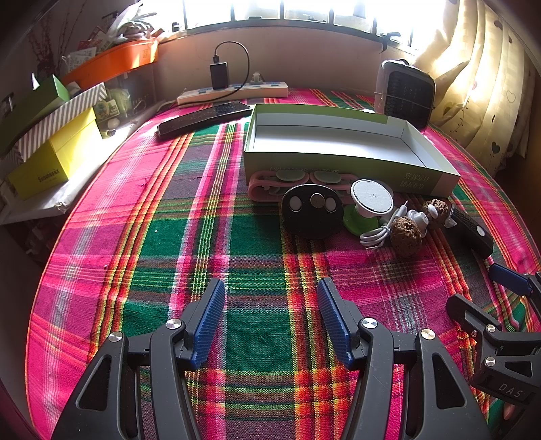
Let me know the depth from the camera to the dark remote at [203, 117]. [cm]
28.9
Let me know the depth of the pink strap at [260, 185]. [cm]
16.5
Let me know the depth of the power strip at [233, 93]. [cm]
37.9
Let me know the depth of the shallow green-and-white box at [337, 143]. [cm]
24.3
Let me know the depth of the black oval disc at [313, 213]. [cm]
14.1
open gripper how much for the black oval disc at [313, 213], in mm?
45
